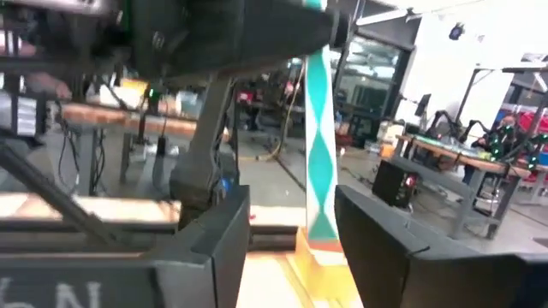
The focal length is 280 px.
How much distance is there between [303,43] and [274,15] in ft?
0.049

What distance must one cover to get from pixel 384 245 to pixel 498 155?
142.20 inches

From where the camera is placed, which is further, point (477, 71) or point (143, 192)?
point (477, 71)

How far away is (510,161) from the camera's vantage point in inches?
111.73

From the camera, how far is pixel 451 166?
325.4cm

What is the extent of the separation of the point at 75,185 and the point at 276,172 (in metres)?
2.435

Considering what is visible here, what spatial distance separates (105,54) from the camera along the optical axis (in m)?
0.113

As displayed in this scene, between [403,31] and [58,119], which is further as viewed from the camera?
[403,31]

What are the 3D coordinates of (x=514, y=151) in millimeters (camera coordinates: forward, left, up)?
(2808, -2463, 10)

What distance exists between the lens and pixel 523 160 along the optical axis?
9.542ft

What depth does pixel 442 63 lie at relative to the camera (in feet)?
14.740

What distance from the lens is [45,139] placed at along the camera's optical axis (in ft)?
5.037

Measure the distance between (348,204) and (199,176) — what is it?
386 millimetres

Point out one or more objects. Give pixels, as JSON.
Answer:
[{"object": "light-blue handle", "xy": [318, 154]}]

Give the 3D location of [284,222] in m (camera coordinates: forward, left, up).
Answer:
(0.680, -0.030, -0.171)

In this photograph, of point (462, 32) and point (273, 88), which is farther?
point (462, 32)

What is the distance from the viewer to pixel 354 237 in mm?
89

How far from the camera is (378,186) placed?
3513 mm
